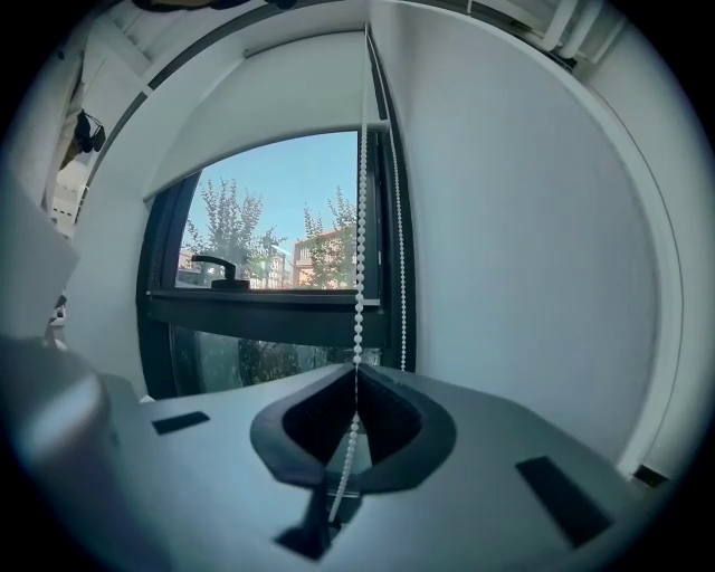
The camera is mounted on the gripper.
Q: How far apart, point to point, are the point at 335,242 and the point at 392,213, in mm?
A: That's roughly 135 millimeters.
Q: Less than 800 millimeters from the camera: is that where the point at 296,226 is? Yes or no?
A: yes
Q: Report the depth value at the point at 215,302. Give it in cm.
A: 29.5 centimeters, roughly.
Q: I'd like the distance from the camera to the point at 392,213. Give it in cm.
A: That's 24.0 centimeters.
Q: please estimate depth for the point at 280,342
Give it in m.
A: Close to 0.286 meters.
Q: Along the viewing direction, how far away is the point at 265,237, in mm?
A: It's about 344 millimeters away.
